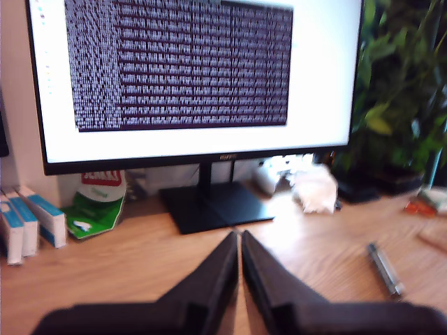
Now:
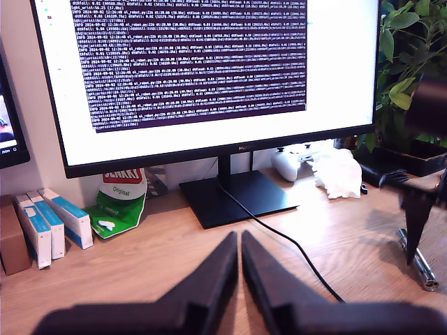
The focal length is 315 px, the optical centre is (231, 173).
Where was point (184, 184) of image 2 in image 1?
[163, 190]
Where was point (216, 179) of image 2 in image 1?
[196, 187]
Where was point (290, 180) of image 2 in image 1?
[269, 192]
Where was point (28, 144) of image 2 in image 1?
[8, 139]
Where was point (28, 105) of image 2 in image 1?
[12, 101]
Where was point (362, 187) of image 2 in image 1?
[335, 204]
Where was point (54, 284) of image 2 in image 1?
[23, 281]
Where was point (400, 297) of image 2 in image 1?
hidden
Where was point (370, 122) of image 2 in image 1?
[346, 142]
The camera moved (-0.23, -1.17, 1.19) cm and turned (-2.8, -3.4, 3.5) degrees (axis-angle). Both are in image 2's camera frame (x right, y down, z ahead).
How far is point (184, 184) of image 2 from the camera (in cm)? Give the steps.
Match in image 1: (163, 190)
Lens distortion: small
Corrected for the turn = (163, 190) rotated by (2.8, 3.4, -3.5) degrees = (183, 178)
Shift in y = 178 - 184 = -6 px, too small to triangulate
Depth by eye ≈ 66.2 cm
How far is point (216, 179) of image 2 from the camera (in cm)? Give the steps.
Match in image 1: (196, 187)
Lens distortion: small
Corrected for the turn = (196, 187) rotated by (2.8, 3.4, -3.5) degrees = (215, 173)
Shift in y = 173 - 179 = -6 px, too small to triangulate
Depth by eye ≈ 68.7 cm
